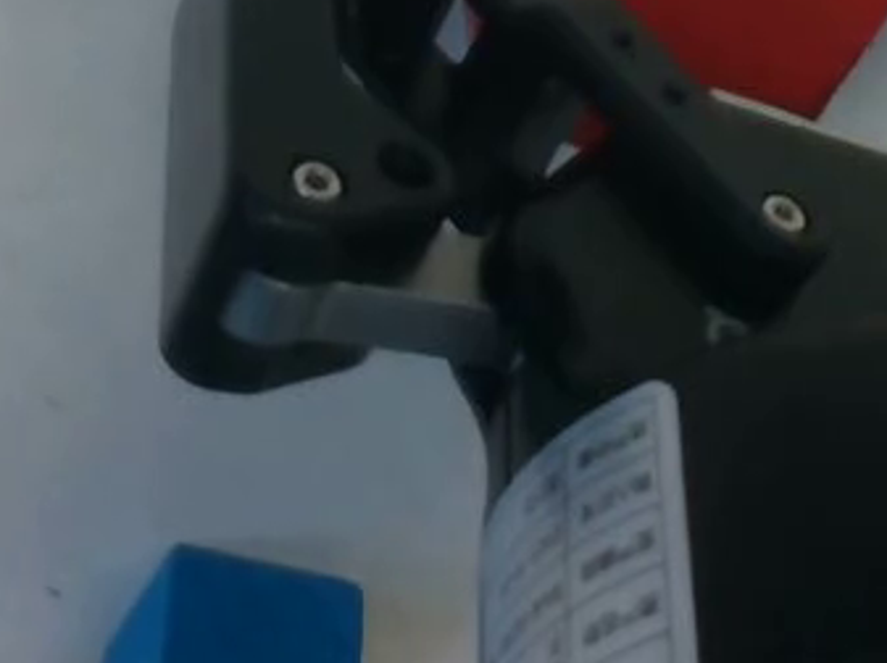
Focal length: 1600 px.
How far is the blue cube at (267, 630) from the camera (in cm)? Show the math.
Real span ≈ 6.0 cm
Edges: (117, 630), (361, 630)
Span in the image = 361 - 117 = 244 px
Distance = focal length · real span / span in the image = 1600 · 6.0 / 244 = 39.3 cm
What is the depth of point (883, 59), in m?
0.30
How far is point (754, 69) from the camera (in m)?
0.23
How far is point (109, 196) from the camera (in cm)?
30.8
